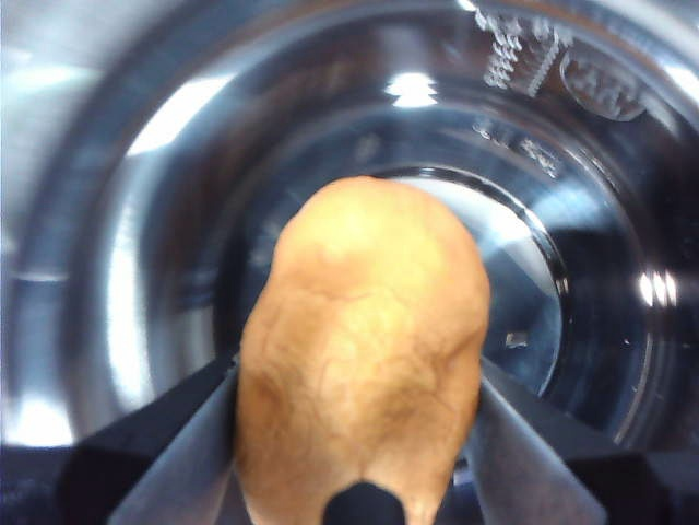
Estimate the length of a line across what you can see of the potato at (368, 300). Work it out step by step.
Actual size ≈ 6.1 cm
Edges: (344, 488), (384, 180)
Size in pixels = √((384 − 344)² + (488 − 180)²) = 311 px
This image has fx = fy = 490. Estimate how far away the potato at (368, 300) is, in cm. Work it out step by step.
Distance from the camera = focal length × actual size / size in pixels = 490 × 6.1 / 311 = 9.6 cm
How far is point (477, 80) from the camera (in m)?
0.165
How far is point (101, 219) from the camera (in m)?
0.151
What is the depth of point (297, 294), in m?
0.097
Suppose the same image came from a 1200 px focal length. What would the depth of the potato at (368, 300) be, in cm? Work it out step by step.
Distance from the camera = focal length × actual size / size in pixels = 1200 × 6.1 / 311 = 23.5 cm
